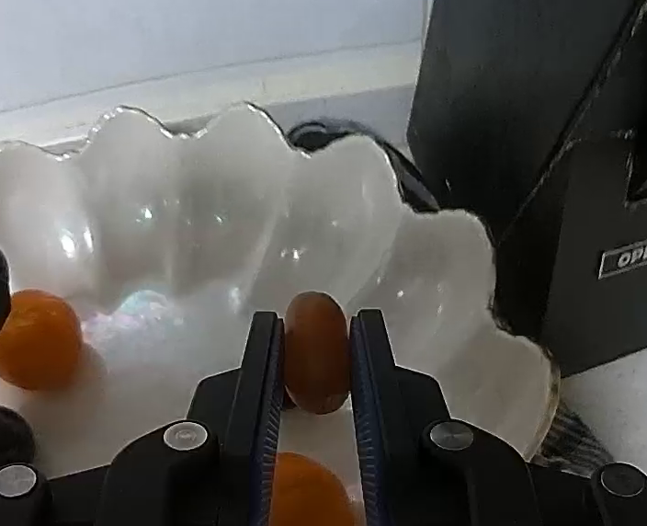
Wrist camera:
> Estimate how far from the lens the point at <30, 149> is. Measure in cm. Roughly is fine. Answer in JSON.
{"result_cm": 25}
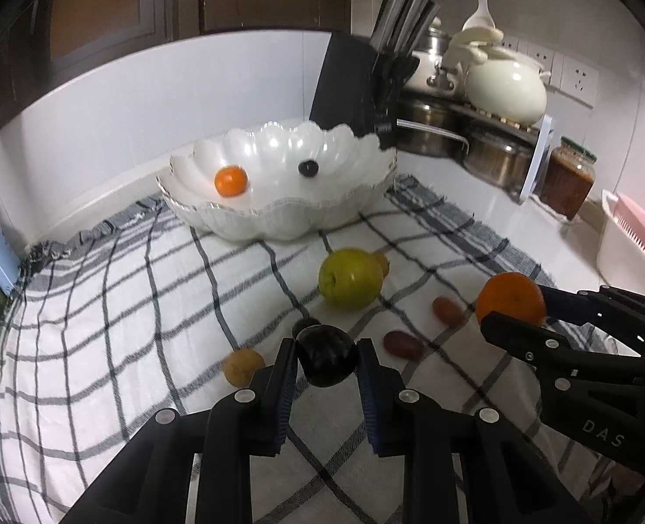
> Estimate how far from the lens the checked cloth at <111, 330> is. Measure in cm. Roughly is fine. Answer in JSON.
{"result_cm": 19}
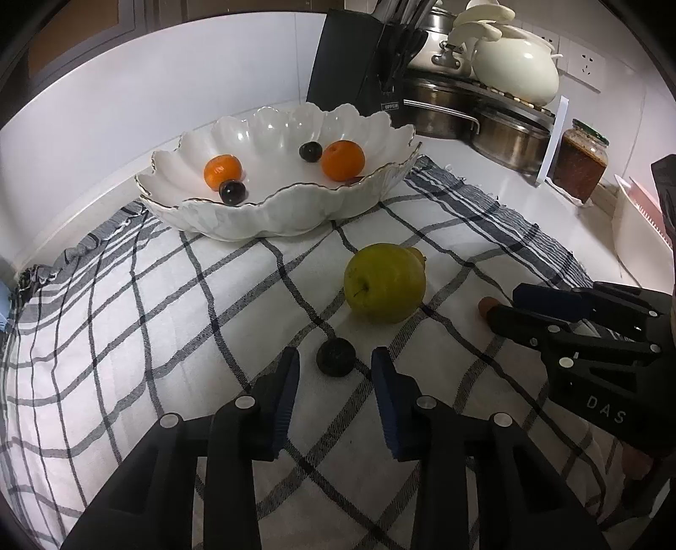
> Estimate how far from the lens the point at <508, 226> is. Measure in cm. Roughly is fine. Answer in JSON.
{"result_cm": 23}
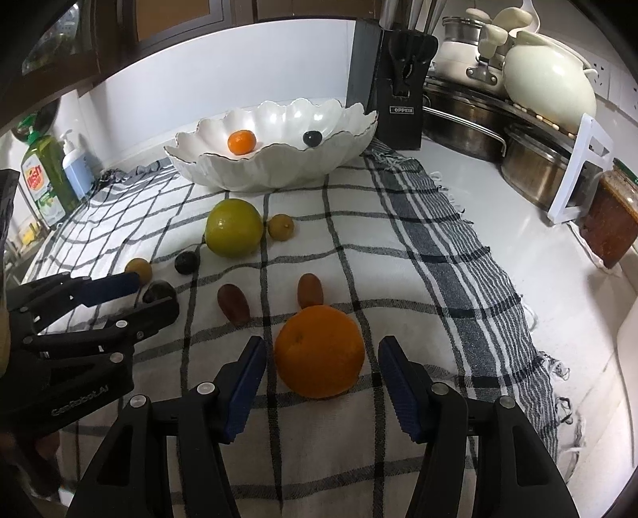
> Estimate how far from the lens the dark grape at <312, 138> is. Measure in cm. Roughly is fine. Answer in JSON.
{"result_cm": 32}
